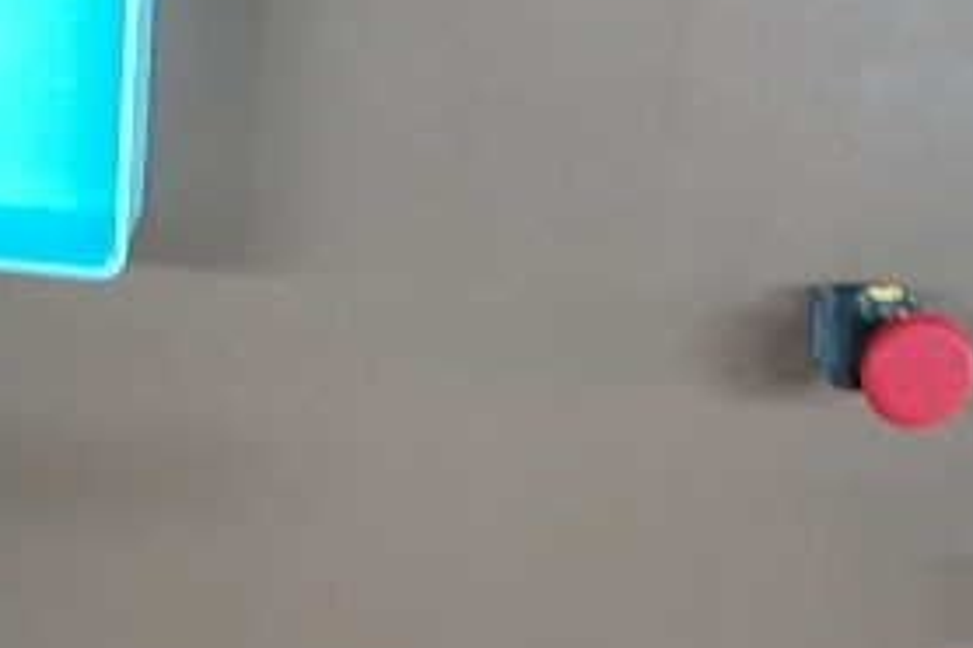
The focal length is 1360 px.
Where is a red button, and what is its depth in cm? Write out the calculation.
Position in the image: (915, 373)
Endpoints: (920, 316), (920, 429)
Size in the image = 429 - 316 = 113 px
Actual size ≈ 3.7 cm
Distance = focal length · actual size / size in the image = 1360 · 3.7 / 113 = 44.5 cm
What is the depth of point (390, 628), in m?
0.531
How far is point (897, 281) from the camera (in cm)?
51.4
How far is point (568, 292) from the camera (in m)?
0.505
